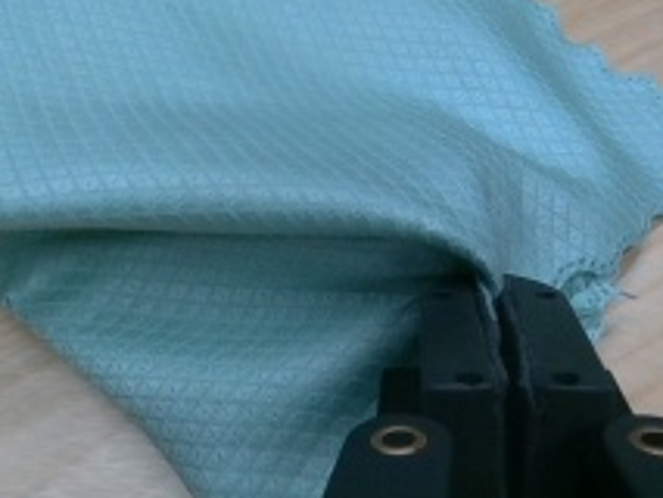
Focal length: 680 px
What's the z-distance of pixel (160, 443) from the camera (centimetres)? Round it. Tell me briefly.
Pixel (160, 443) lies at roughly 9 cm from the camera.

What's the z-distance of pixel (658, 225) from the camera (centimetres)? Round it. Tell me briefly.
Pixel (658, 225) lies at roughly 12 cm from the camera.

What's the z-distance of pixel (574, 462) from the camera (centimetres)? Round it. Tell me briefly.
Pixel (574, 462) lies at roughly 7 cm from the camera.

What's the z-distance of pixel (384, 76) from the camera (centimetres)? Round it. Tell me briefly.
Pixel (384, 76) lies at roughly 14 cm from the camera.

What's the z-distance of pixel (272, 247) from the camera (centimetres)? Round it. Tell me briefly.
Pixel (272, 247) lies at roughly 10 cm from the camera.

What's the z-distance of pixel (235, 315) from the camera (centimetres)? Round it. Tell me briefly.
Pixel (235, 315) lies at roughly 10 cm from the camera.

